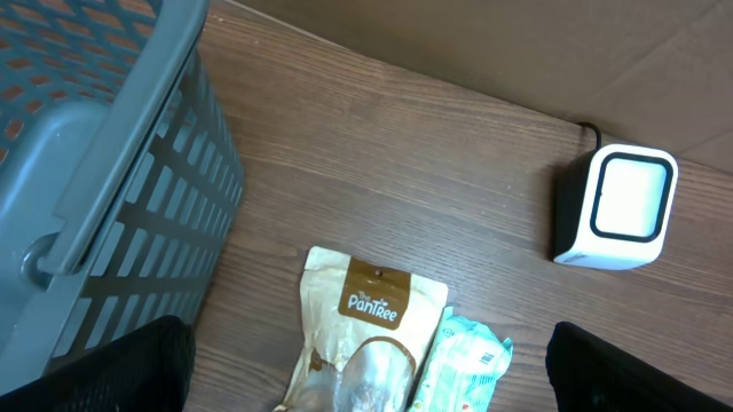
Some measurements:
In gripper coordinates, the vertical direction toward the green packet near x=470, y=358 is down.
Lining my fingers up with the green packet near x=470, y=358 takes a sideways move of 10.3 centimeters to the right.
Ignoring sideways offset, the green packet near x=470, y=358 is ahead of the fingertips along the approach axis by 19.8 centimeters.
